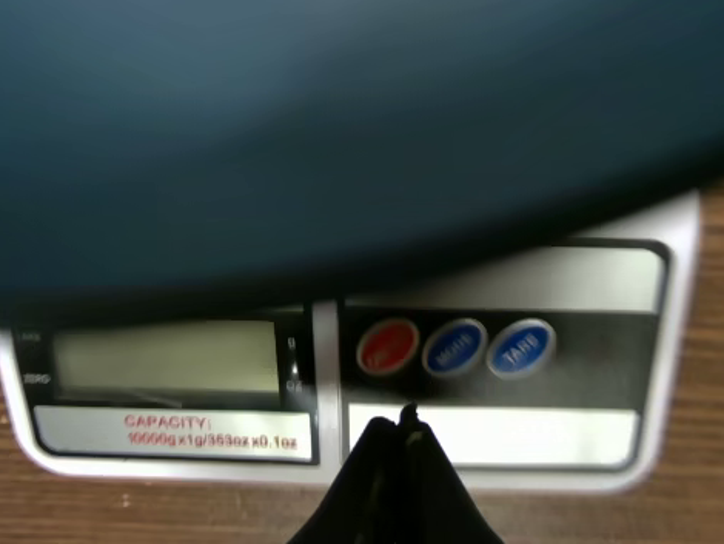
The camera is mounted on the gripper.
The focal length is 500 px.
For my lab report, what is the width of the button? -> 0.6 in.
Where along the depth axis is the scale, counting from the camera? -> 4.0 in.
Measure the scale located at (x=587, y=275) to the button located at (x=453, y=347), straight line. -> 1.2 in.
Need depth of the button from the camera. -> 4.2 in.
